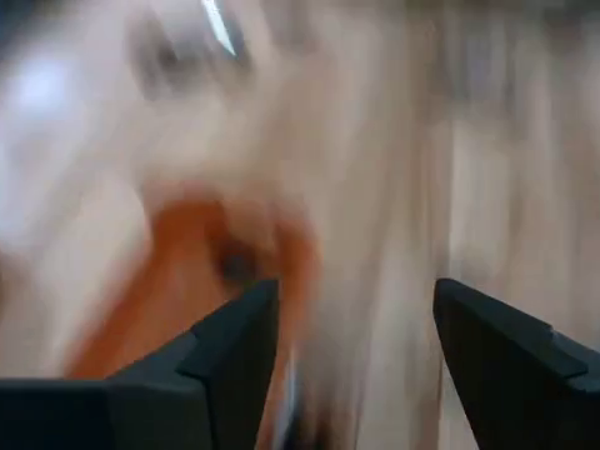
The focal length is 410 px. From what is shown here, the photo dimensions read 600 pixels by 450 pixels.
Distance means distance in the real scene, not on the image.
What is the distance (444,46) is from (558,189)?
171 mm

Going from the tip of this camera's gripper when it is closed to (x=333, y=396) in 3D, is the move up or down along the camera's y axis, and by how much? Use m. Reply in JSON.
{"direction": "down", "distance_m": 0.074}

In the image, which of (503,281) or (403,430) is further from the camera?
(503,281)

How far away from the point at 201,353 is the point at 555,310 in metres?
0.252

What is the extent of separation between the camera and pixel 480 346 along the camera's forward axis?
7.9 cm

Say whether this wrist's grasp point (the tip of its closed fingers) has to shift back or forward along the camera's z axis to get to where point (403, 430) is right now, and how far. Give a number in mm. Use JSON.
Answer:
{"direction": "forward", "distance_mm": 103}

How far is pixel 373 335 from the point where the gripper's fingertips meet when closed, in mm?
139

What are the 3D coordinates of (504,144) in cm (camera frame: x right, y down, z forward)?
(16.2, -6.4, 31.1)

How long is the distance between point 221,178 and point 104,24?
21.3 centimetres

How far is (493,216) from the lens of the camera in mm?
277

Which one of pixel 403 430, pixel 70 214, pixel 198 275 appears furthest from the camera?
pixel 70 214

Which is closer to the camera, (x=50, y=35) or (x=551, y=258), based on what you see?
(x=551, y=258)

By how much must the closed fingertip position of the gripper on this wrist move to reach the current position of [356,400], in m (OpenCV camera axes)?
(0.014, 0.076, 0.111)

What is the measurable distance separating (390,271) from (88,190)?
21.4 cm

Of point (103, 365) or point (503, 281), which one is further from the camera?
point (503, 281)

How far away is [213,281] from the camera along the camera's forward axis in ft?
0.821

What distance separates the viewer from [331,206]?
0.924 feet

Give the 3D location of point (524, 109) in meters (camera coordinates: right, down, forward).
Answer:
(0.190, -0.098, 0.330)

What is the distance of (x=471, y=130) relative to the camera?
317mm

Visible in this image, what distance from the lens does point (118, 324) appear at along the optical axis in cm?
23.6

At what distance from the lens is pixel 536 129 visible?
1.044 ft

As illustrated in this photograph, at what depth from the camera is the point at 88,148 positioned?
1.012ft

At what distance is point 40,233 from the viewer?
273 millimetres

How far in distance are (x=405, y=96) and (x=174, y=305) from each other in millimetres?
243

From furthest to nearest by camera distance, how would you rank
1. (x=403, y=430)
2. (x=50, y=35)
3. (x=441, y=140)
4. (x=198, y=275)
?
(x=50, y=35)
(x=441, y=140)
(x=198, y=275)
(x=403, y=430)

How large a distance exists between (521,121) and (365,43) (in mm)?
156

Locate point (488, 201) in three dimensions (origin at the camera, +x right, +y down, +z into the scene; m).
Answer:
(0.136, -0.017, 0.283)
